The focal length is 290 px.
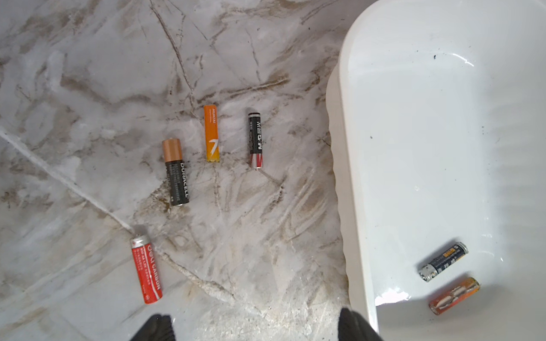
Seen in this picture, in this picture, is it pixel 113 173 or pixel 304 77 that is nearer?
pixel 113 173

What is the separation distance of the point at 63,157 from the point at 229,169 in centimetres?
13.0

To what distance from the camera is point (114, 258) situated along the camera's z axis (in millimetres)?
221

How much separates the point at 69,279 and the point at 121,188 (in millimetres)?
76

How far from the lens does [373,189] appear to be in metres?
0.248

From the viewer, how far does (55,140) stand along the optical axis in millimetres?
217

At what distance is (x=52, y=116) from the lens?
0.217 m

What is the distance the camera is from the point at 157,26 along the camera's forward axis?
229mm

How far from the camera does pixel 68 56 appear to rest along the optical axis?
0.719 feet

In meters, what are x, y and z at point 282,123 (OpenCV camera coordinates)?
(0.007, -0.037, 0.242)

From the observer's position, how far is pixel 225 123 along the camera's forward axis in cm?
23.6

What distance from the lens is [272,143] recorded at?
240mm

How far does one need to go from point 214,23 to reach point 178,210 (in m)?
0.147

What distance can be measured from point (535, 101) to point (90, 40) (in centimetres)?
34.7

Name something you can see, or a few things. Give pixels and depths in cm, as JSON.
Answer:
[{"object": "orange-red battery", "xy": [454, 296], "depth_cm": 24.9}, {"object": "copper-topped Duracell", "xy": [176, 171], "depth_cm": 21.8}, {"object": "black battery", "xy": [443, 261], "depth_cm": 24.9}]

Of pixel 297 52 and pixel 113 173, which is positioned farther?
pixel 297 52

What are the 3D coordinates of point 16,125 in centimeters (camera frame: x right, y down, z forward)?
(-20.1, -3.3, 21.3)

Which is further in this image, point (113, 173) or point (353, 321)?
point (113, 173)
